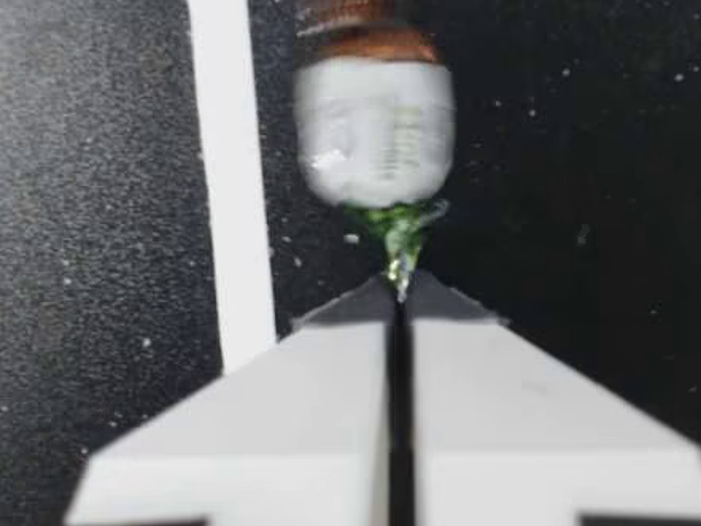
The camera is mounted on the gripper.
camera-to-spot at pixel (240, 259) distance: 0.160 m
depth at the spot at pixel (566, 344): 0.161 m
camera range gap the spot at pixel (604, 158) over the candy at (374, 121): 0.028 m
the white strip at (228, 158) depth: 0.158 m
